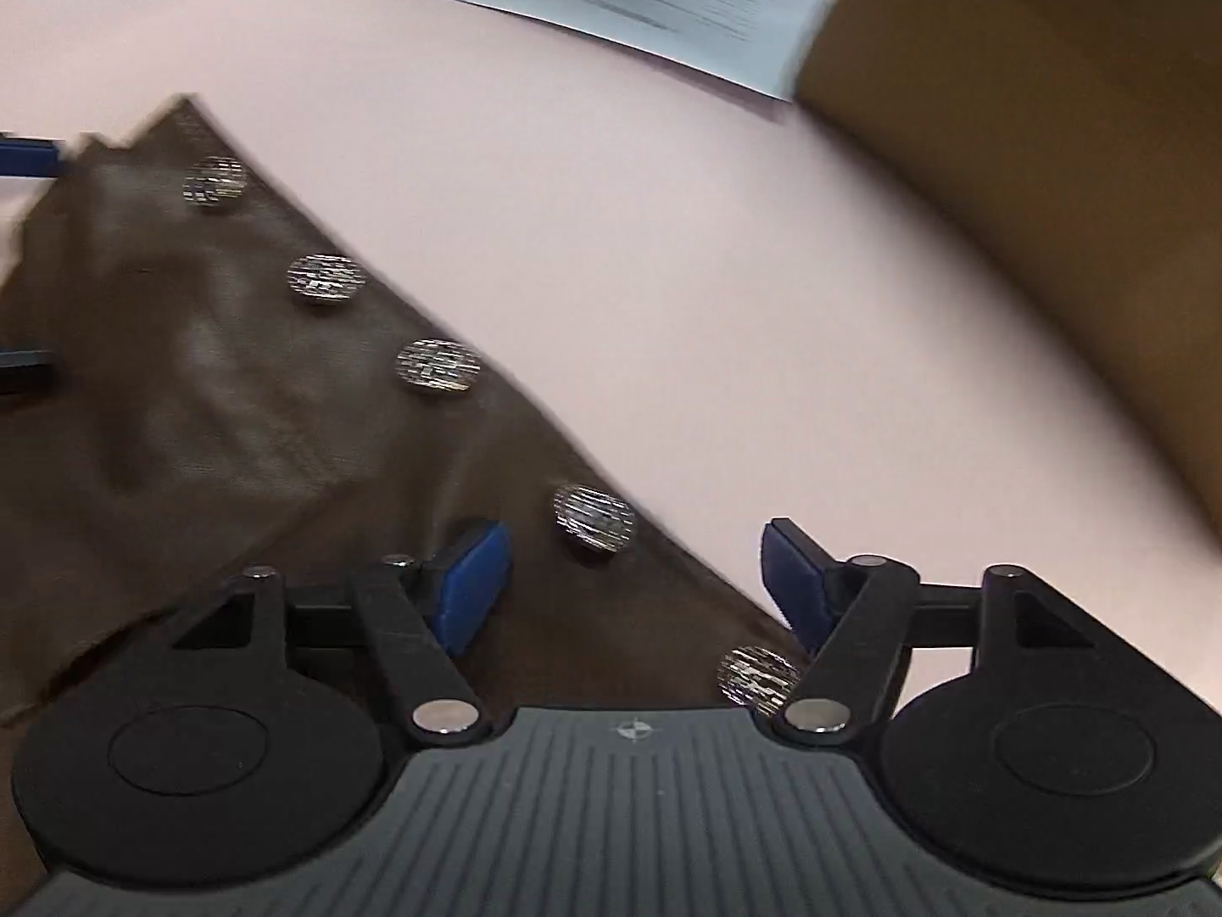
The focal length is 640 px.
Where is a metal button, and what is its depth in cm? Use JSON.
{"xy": [592, 513], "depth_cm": 18.7}
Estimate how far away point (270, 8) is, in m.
0.262
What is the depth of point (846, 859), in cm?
3.7
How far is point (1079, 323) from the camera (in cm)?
25.2
